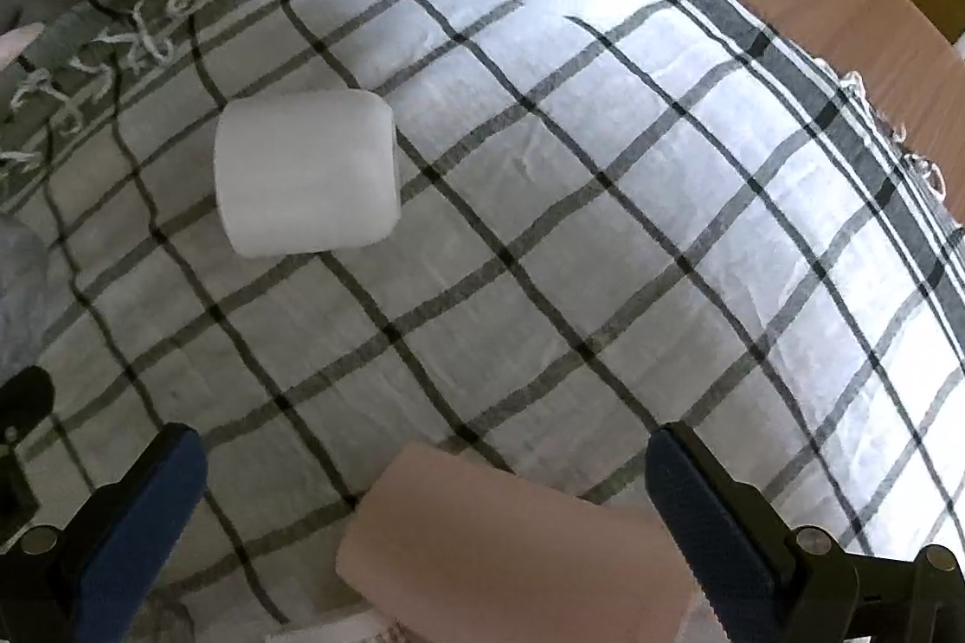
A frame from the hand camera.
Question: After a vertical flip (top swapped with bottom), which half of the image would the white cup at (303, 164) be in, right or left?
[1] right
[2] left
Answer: 2

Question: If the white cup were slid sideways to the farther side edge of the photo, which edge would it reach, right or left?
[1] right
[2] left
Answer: 1

